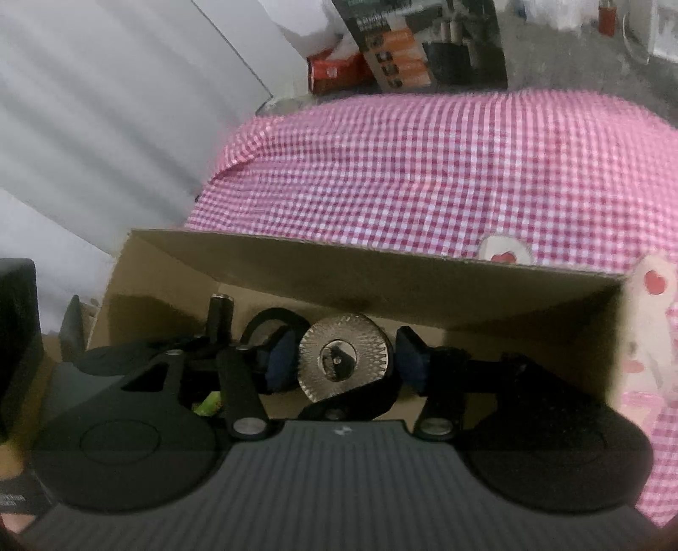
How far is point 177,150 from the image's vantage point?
3.460 feet

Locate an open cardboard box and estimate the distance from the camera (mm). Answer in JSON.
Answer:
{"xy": [382, 271], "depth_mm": 136}

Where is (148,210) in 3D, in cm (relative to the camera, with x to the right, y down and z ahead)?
(-74.3, -18.3, 102.6)

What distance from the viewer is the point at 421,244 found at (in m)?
0.242

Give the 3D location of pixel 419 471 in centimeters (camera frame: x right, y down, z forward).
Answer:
(1.3, 3.6, 4.4)

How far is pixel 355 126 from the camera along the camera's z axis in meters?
0.307

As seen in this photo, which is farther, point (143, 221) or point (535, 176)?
point (143, 221)

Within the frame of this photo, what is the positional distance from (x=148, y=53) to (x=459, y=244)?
1.249 m

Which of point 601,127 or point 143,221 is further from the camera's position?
point 143,221

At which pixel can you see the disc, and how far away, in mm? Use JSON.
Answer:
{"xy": [343, 358], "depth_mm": 173}

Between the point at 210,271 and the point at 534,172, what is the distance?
0.949 ft

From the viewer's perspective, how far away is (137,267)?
22.7 cm

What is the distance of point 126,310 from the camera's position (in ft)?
0.717

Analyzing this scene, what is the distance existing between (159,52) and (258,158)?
1.000m

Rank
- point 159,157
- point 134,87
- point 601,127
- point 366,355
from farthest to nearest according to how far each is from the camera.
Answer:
point 159,157 → point 134,87 → point 601,127 → point 366,355

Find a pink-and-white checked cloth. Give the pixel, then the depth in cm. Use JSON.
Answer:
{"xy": [424, 170], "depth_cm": 26.6}

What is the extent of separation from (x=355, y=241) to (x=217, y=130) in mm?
1180

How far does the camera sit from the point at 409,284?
139 mm

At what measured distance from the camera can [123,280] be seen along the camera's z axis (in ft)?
0.707

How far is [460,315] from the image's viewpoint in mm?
160
